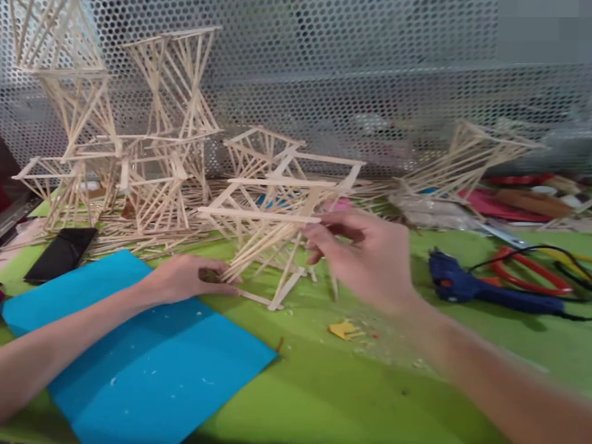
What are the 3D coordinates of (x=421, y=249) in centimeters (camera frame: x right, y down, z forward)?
(18.0, 6.3, 56.5)

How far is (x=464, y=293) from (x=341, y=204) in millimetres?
295

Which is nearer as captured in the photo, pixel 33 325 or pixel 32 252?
pixel 33 325

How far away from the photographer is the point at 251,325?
33.4 centimetres

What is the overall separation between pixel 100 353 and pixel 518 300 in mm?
500

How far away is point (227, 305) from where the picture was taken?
0.35 m

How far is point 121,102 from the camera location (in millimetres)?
523

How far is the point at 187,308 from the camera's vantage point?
0.33 m

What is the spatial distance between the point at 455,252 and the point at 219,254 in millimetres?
360

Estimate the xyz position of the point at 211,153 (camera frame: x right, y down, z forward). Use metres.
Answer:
(-0.189, -0.215, 0.675)

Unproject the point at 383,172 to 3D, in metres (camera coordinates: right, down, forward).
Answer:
(0.169, -0.138, 0.780)

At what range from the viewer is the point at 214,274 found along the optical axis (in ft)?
1.26

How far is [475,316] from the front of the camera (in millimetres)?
443

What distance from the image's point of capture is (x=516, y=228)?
0.67m

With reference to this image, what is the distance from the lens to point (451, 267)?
1.622 ft

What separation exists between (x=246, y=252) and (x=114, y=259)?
0.20 m

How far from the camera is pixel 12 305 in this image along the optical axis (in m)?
0.25

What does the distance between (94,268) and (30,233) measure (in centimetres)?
21.2

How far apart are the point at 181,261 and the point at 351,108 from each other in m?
0.67
